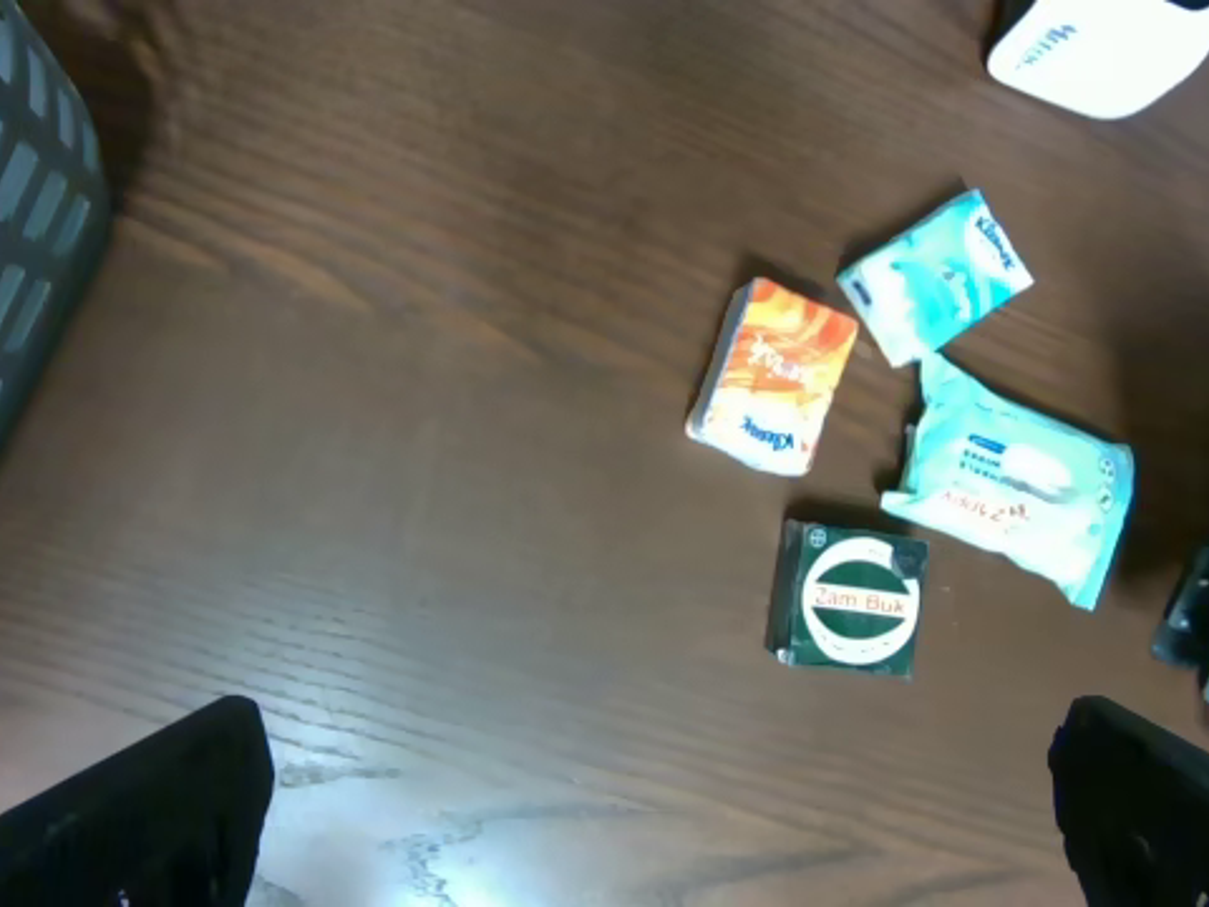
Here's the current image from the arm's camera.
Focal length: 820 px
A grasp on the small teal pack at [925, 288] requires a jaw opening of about 0.050 meters.
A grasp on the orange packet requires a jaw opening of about 0.055 meters.
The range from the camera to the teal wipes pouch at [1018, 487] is 0.370 meters.
